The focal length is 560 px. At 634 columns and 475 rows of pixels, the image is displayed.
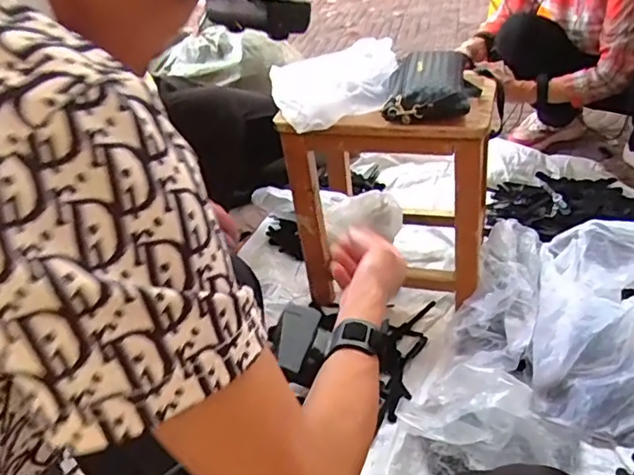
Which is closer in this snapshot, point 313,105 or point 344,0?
point 313,105

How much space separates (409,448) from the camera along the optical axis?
2.608 feet

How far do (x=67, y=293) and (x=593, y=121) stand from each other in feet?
4.699

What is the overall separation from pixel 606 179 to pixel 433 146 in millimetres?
563

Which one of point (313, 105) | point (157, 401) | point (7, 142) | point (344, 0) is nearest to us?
point (7, 142)

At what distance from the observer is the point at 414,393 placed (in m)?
0.868

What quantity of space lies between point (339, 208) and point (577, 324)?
0.433 meters

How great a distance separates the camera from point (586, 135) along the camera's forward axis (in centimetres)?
130.9

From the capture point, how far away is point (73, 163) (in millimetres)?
239

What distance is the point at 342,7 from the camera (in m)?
2.687

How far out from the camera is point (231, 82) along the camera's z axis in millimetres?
1316

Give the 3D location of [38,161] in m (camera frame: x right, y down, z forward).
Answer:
(-0.108, -0.030, 0.233)

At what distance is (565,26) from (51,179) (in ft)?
3.802

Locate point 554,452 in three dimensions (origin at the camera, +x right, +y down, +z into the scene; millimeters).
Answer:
(309, 279, 695)

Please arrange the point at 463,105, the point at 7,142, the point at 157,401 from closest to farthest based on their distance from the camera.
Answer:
the point at 7,142 < the point at 157,401 < the point at 463,105

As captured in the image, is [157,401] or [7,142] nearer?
[7,142]

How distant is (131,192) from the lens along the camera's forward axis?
250mm

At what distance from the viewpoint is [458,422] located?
25.06 inches

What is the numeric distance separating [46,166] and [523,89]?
1096 millimetres

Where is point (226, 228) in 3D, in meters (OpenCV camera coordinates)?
(-0.129, -0.012, 0.834)

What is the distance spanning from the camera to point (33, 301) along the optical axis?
8.84 inches

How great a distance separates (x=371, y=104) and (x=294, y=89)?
0.401 feet

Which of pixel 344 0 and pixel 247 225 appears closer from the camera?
pixel 247 225
